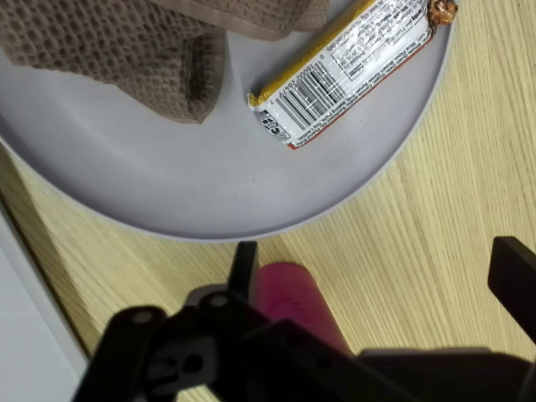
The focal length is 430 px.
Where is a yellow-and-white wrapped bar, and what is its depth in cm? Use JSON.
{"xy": [338, 71], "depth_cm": 23.1}
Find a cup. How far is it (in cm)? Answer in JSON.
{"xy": [296, 295], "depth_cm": 29.4}
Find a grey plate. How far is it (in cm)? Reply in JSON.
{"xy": [196, 194], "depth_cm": 28.2}
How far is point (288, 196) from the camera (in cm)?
29.3
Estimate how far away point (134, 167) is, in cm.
26.6
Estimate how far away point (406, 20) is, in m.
0.224
